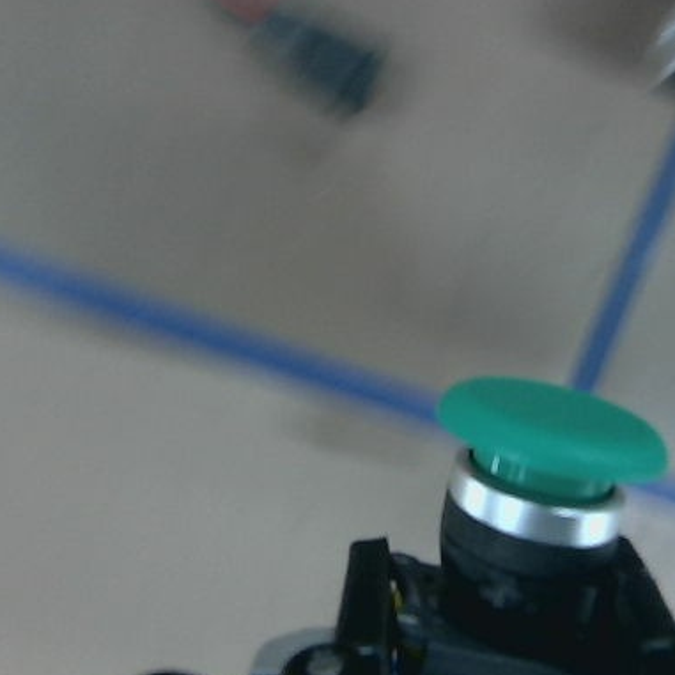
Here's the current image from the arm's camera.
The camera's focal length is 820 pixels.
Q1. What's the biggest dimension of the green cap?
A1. 40 mm

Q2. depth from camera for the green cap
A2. 136 mm

